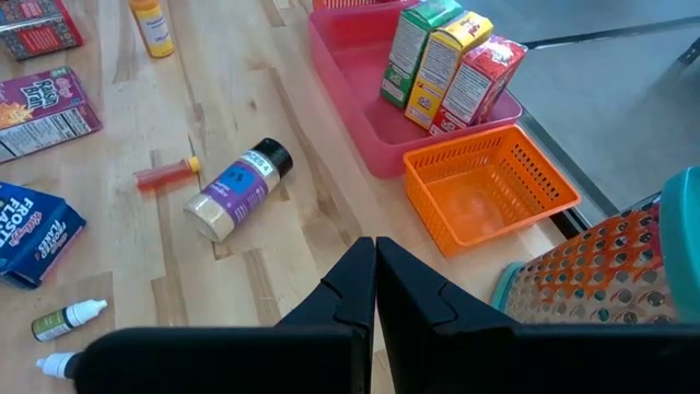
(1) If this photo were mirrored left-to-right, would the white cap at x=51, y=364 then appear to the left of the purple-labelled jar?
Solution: no
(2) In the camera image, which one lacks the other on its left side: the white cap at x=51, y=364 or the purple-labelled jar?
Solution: the white cap
